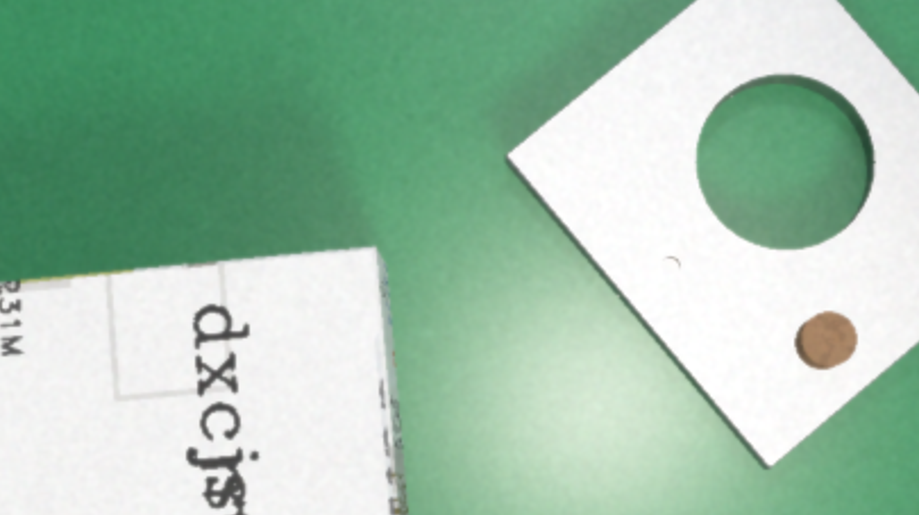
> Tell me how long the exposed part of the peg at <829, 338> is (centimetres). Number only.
1
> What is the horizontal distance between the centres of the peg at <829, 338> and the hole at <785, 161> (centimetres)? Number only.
4
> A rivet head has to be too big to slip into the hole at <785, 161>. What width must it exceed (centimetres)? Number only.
4
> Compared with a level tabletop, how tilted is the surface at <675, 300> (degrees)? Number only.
0
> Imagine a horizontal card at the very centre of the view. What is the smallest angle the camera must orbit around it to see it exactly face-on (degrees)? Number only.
8
